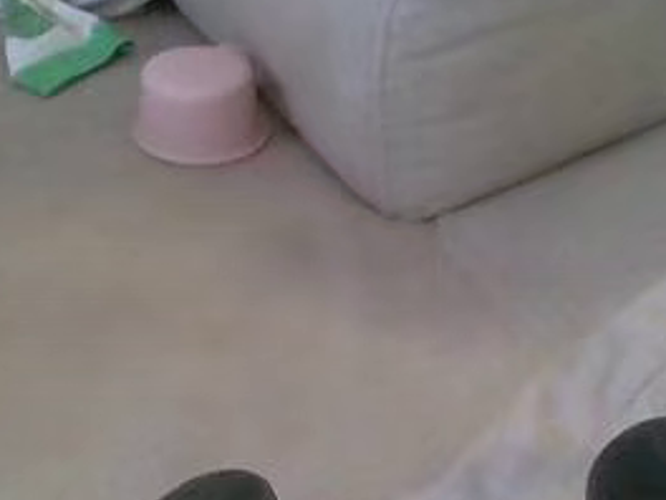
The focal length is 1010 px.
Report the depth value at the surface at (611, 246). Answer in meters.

0.483 meters

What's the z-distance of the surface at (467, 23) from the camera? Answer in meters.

0.463 meters

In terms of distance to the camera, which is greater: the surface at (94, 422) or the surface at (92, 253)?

the surface at (92, 253)

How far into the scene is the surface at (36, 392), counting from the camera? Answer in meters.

0.448 meters

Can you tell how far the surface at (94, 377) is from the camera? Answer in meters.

0.451 meters

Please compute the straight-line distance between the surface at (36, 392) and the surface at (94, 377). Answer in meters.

0.026 meters

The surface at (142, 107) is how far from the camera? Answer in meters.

0.565 meters

